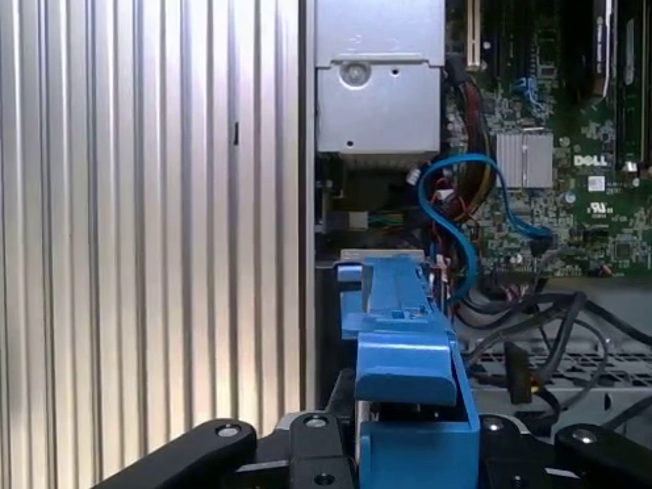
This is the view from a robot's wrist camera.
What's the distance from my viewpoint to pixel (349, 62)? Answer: 0.259 metres
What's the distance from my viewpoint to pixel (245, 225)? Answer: 0.433 metres
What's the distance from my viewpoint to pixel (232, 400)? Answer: 0.440 metres
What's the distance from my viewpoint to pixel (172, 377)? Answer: 0.441 metres
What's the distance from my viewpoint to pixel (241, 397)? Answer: 0.440 metres
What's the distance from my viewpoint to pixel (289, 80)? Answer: 0.425 metres
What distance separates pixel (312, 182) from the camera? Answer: 0.261 metres
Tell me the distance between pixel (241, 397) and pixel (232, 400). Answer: 0.008 metres
